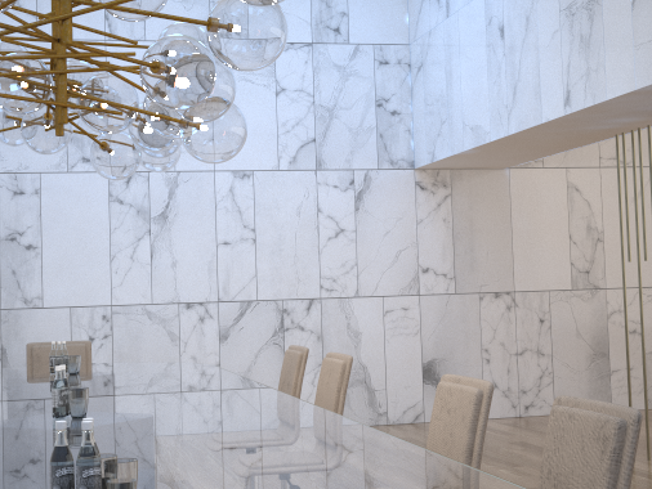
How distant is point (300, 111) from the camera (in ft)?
36.4

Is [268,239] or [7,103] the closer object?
[7,103]

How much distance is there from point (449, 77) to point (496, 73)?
1.11 m

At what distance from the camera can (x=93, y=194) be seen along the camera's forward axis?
10.6m

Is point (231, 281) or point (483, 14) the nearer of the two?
point (483, 14)

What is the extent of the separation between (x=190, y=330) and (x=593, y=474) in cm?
795

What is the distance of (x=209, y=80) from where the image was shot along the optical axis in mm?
4169

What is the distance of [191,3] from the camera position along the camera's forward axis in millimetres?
10893

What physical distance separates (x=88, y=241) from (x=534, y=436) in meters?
4.39

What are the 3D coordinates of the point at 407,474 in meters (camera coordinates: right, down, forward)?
(0.21, 0.61, 3.03)

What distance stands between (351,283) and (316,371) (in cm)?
91

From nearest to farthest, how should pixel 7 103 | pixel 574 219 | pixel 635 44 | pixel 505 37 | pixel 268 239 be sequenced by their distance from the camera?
pixel 7 103 < pixel 635 44 < pixel 505 37 < pixel 268 239 < pixel 574 219

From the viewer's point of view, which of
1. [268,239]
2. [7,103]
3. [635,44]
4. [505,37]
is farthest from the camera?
[268,239]

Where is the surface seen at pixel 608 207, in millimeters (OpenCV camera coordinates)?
(2907, -379, 11830)

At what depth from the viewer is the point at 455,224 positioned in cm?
1143

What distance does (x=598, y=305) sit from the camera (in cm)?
1175

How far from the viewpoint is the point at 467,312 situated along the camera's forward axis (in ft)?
37.4

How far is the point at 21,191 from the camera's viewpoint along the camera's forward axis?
34.2 feet

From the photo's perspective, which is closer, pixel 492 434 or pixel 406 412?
pixel 492 434

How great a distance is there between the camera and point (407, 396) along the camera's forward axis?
11.2 meters

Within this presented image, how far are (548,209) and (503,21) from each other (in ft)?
10.1

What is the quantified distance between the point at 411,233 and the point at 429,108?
1.27 metres

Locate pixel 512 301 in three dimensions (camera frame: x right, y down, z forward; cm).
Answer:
(187, 57, 1152)
